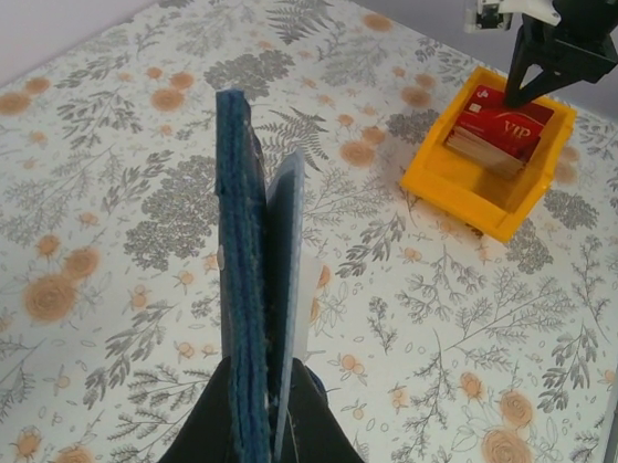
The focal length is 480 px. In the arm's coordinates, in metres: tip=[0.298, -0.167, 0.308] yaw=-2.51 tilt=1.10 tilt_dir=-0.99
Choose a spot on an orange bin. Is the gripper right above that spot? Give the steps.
Orange bin: pixel (464, 196)
Spot straight below the gripper: (263, 383)
Offset right in the image: about 0.232 m
Offset up in the image: about 0.278 m
Image right, in the arm's axes = (cos(yaw), sin(yaw)) = (cos(-2.51), sin(-2.51)) = (-0.807, -0.590)
Image up, in the arm's axes = (-sin(yaw), cos(yaw)) = (0.590, -0.807)
Move = offset right * image right + offset up * image up = 0.232 * (-0.807, -0.590) + 0.278 * (0.590, -0.807) = (-0.023, -0.361) m
Target = tip + move = (0.298, -0.167) + (-0.023, -0.361) = (0.275, -0.528) m
Length of the move = sqrt((-0.023)^2 + (-0.361)^2) = 0.362 m
Lined up (within 0.02 m)? 0.362 >= 0.02, so no
